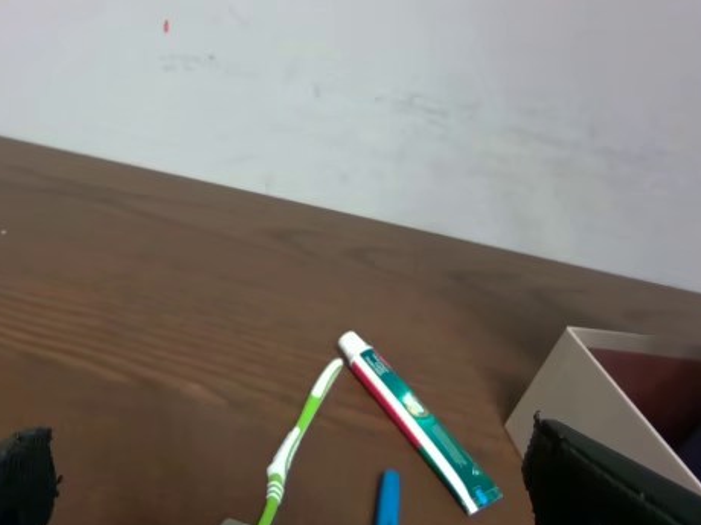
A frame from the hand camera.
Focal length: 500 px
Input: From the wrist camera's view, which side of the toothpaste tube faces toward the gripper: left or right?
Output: Left.
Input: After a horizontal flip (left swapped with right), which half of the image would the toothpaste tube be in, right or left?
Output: Left.
